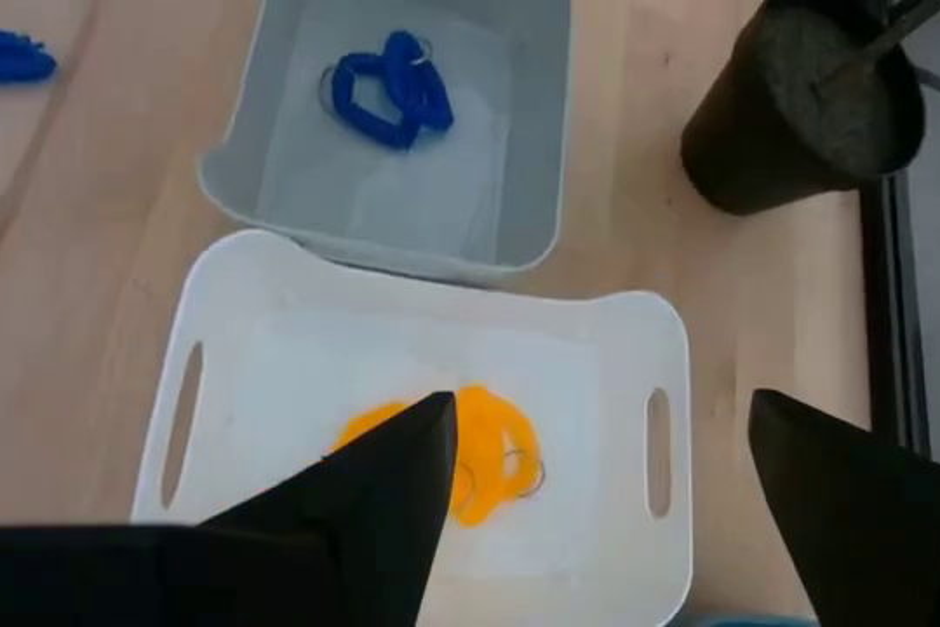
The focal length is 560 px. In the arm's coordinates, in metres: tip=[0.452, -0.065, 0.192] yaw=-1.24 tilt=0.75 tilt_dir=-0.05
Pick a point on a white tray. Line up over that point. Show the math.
White tray: pixel (669, 575)
Where the gripper would land: (440, 469)
Offset right in the image ≈ 0.083 m
Offset up in the image ≈ -0.043 m
Image right, in the arm's axes = (cos(yaw), sin(yaw)) = (cos(-1.24), sin(-1.24)) = (0.325, -0.946)
Image up, in the arm's axes = (-sin(yaw), cos(yaw)) = (0.946, 0.325)
Move = offset right · image right + offset up · image up = 0.083 · (0.325, -0.946) + (-0.043) · (0.946, 0.325) = (-0.014, -0.092) m
Goal = tip + move = (0.452, -0.065) + (-0.014, -0.092) = (0.438, -0.157) m
Length of the move = √((-0.014)² + (-0.092)²) = 0.093 m
Lined up to begin with (within 0.02 m)? 0.093 ≥ 0.02, so no
